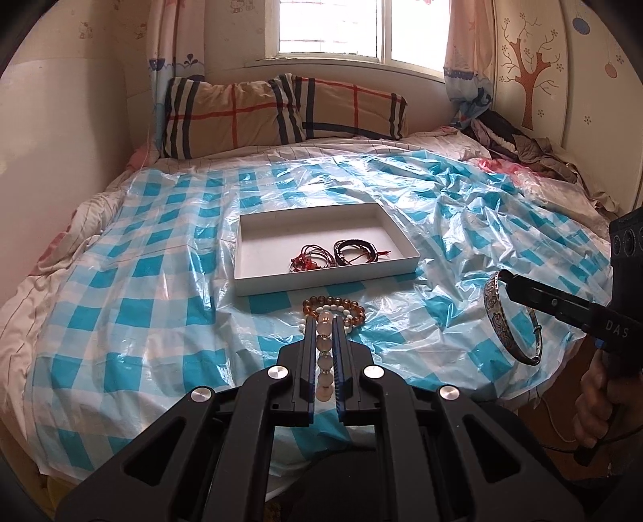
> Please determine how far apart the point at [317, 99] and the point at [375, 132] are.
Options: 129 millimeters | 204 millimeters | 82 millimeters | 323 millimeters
323 millimeters
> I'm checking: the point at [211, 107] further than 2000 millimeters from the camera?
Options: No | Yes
No
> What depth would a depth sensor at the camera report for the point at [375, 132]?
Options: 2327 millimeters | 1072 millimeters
1072 millimeters
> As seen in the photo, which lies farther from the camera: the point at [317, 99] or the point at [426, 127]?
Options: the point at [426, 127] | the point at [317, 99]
the point at [426, 127]
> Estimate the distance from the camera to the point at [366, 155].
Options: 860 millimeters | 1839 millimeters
860 millimeters
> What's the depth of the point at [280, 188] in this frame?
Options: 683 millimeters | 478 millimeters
683 millimeters
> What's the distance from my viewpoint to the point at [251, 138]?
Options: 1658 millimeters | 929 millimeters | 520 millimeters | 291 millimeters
929 millimeters
